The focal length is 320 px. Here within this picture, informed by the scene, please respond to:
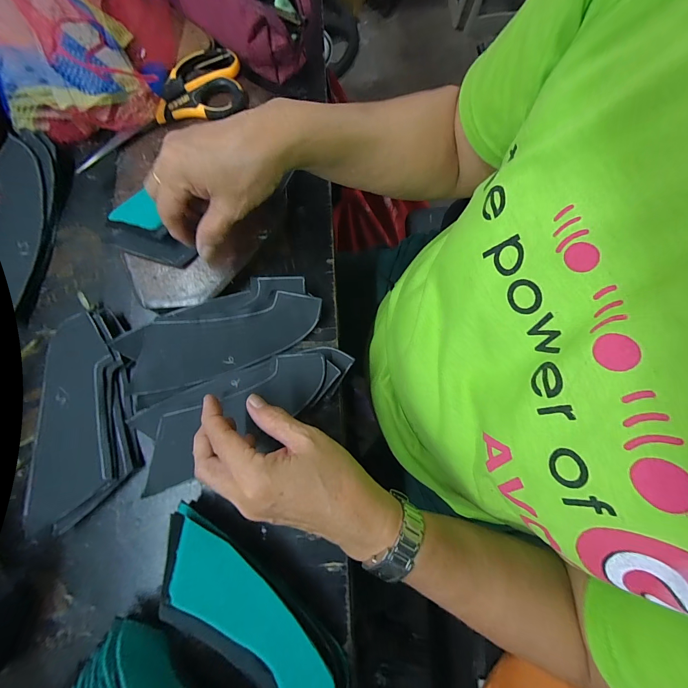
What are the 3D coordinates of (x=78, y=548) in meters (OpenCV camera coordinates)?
(-0.238, 0.183, 0.287)

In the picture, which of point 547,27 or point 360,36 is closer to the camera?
point 547,27

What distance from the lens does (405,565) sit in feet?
0.704

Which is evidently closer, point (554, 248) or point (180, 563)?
point (554, 248)

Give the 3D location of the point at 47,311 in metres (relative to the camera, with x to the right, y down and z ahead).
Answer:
(-0.302, -0.033, 0.327)

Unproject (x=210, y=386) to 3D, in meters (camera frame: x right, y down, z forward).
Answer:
(-0.129, 0.041, 0.312)

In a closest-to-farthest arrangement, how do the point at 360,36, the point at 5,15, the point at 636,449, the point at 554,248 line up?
the point at 636,449 → the point at 554,248 → the point at 5,15 → the point at 360,36

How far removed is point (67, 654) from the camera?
27.1cm

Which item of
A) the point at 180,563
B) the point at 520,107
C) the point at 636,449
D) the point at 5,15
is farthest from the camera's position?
the point at 5,15

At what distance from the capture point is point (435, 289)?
24.8cm

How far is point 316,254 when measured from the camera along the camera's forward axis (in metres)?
0.346

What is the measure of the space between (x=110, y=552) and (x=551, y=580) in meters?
0.370

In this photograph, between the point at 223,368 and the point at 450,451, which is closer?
the point at 450,451

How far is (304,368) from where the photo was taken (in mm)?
307

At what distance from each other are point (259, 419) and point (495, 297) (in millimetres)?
184

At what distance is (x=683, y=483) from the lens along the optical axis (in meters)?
0.133

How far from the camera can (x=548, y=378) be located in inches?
7.01

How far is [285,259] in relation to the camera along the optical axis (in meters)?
0.343

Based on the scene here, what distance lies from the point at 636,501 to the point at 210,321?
32.4 centimetres

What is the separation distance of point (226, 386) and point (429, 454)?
0.689 ft

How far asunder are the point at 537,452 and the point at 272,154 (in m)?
0.260

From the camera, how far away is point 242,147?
0.731ft

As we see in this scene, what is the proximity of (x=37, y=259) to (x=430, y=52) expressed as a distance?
155.8 centimetres
